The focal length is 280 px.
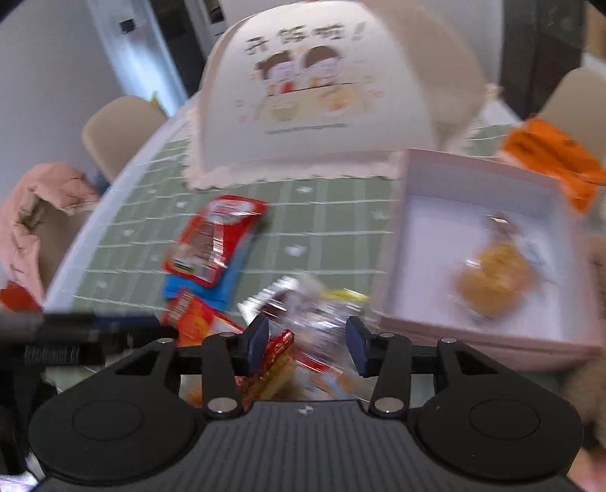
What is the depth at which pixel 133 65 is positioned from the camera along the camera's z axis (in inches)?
72.98

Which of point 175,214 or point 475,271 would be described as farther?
point 175,214

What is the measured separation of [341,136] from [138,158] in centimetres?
52.7

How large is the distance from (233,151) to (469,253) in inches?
14.45

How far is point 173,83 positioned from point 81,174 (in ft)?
7.65

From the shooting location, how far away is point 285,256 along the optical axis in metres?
0.32

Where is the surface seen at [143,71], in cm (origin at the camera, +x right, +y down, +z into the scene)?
(-160.7, -182.9, 201.2)

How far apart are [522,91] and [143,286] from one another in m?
1.95

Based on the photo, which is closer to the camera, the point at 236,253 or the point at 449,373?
the point at 449,373

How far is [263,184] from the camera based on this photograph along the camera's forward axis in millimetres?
403

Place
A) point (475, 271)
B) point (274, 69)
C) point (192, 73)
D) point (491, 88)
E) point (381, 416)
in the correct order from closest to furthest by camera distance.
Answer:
point (381, 416) → point (475, 271) → point (274, 69) → point (491, 88) → point (192, 73)

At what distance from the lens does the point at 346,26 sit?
314mm

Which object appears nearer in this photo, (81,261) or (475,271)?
(475,271)

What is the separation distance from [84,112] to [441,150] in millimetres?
2435

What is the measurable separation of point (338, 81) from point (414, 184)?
18.2 centimetres

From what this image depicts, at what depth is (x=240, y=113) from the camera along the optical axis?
1.282 ft

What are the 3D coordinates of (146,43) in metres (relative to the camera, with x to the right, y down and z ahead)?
(-1.638, -2.190, 1.936)

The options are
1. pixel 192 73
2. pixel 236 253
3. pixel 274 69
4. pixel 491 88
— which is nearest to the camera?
pixel 236 253

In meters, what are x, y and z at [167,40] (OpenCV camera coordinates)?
(-1.583, -2.481, 2.242)

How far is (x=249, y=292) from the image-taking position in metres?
0.30

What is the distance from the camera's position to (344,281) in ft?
0.94

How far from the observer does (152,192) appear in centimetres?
47.0

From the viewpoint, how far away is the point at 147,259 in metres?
0.36
